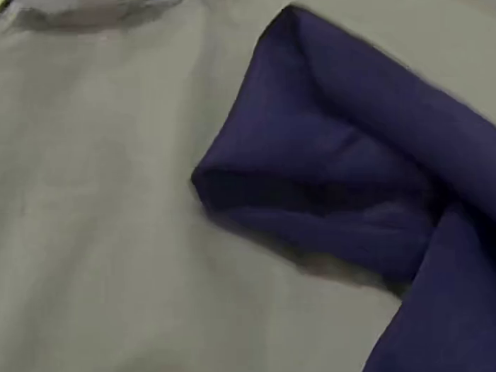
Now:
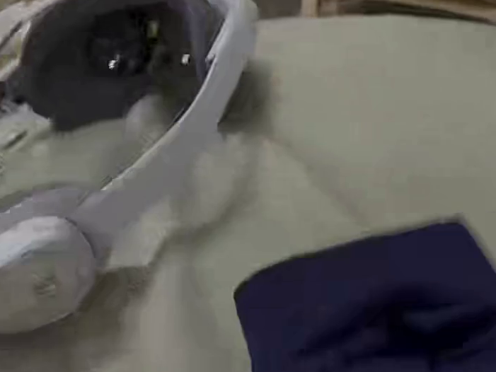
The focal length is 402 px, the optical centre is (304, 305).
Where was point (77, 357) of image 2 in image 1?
[132, 21]
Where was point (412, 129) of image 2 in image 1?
out of view
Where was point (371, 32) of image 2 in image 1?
out of view
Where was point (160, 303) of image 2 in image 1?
[185, 8]
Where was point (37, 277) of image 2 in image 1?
out of view
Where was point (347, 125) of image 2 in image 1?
out of view
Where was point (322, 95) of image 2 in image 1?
out of view
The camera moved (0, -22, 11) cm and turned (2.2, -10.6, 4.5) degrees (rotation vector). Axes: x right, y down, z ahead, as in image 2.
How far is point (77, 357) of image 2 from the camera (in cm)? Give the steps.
Match in image 1: (132, 21)
Lens distortion: too large to triangulate
Depth by eye ≈ 15.7 cm
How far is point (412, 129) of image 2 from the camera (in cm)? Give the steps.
Match in image 1: out of view, so can't triangulate
Depth by eye ≈ 23.2 cm
